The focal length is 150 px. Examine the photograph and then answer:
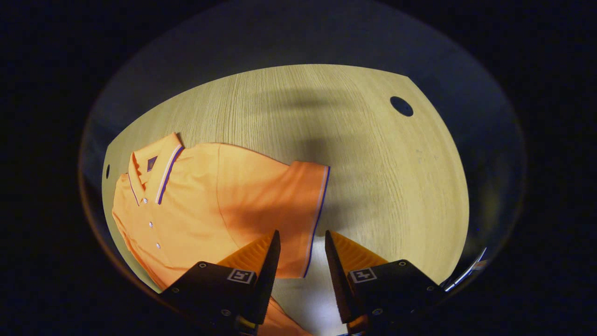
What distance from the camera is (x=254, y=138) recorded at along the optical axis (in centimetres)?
17.6

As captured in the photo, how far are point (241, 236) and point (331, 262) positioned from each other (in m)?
0.10

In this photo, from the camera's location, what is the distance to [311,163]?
16.9 cm

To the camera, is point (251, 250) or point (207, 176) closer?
point (251, 250)

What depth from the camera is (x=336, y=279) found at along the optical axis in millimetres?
75

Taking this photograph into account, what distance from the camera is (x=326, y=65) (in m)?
0.23

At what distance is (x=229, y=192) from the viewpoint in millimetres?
154

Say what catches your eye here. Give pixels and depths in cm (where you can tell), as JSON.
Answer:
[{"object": "striped collar", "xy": [156, 164]}, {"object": "orange polo shirt", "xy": [205, 210], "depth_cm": 14.3}, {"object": "wooden table", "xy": [326, 116], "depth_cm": 18.9}]

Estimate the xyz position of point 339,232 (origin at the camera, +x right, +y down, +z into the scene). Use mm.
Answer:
(44, 76, 148)

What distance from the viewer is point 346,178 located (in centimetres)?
16.5

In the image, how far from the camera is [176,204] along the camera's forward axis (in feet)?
0.48

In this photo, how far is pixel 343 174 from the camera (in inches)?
6.54

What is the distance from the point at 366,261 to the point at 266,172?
140 millimetres

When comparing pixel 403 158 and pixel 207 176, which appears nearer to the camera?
pixel 207 176

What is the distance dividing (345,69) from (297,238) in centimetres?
34.0

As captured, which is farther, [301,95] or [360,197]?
[301,95]

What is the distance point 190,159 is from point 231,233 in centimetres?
12.0

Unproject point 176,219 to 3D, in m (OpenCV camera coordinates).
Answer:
(-0.164, 0.071, 0.139)
